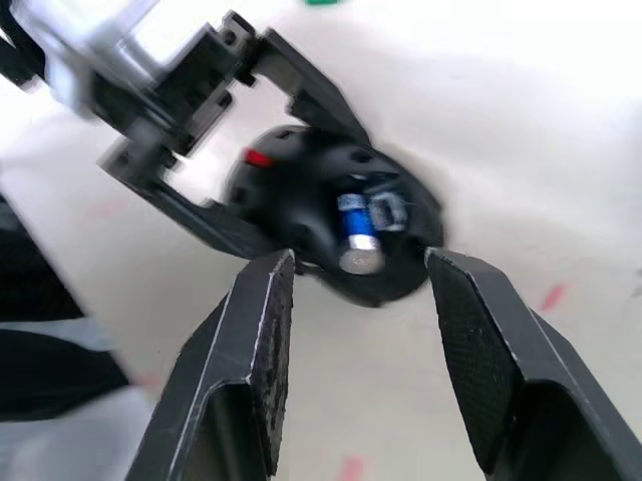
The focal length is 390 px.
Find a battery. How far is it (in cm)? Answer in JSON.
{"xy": [362, 256], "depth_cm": 14.7}
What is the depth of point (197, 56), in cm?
13.4
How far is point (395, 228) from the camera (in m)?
0.152
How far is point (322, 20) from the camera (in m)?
0.247
